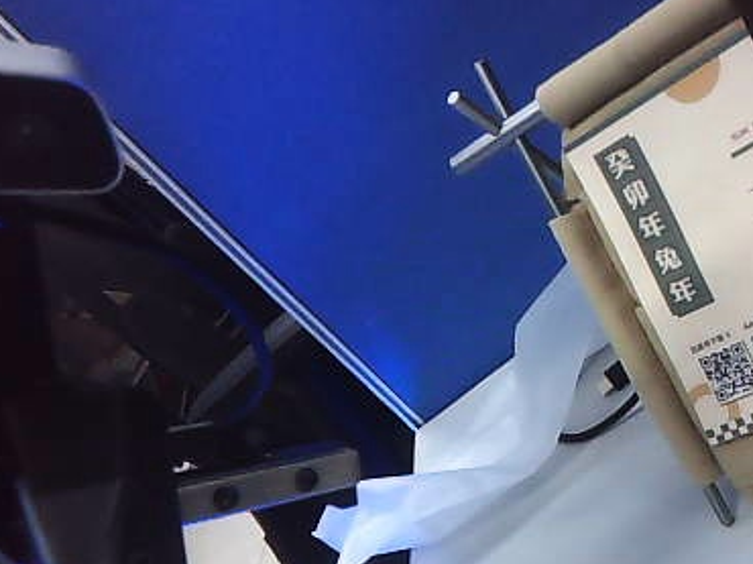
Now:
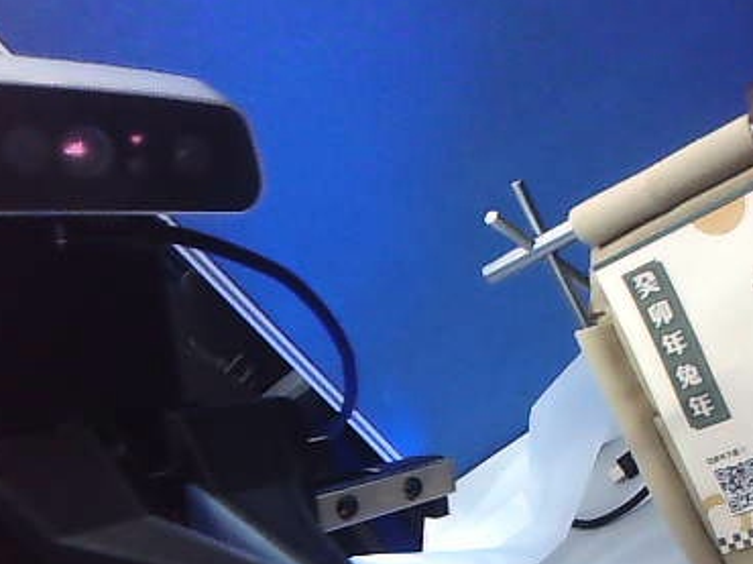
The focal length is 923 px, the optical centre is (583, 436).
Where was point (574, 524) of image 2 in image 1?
[562, 438]
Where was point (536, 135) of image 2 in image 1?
[506, 36]
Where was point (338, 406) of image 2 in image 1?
[325, 344]
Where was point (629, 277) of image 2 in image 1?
[602, 157]
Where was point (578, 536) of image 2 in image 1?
[568, 450]
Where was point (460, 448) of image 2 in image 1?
[445, 382]
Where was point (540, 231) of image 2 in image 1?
[506, 113]
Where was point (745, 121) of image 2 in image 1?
out of view
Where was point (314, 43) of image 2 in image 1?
out of view
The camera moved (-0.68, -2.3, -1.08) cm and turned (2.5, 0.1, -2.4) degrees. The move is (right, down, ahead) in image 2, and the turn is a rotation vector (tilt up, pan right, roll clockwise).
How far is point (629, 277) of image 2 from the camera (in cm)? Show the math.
In image 1: (602, 157)
Lens distortion: small
With the camera's turn undone = (602, 157) rotated by (-2.5, -0.1, 2.4) degrees = (611, 201)
Disparity in y = 201 - 277 = -76 px
Pixels from centre = 201 - 436 = -235 px
Depth = (focal length × move down - pixels from centre × move ahead) / disparity = (923 × (-2.3) - (-235) × (-1.08)) / (-76) = (-2122.9 - 253.8) / (-76) = -2376.7 / (-76) = 31.3 cm
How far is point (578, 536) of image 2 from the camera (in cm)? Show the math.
In image 1: (568, 450)
Lens distortion: small
With the camera's turn undone = (568, 450) rotated by (-2.5, -0.1, 2.4) degrees = (565, 490)
Disparity in y = 490 - 536 = -46 px
Pixels from centre = 490 - 436 = 54 px
Depth = (focal length × move down - pixels from centre × move ahead) / disparity = (923 × (-2.3) - 54 × (-1.08)) / (-46) = (-2122.9 - (-58.32)) / (-46) = -2064.58 / (-46) = 44.9 cm
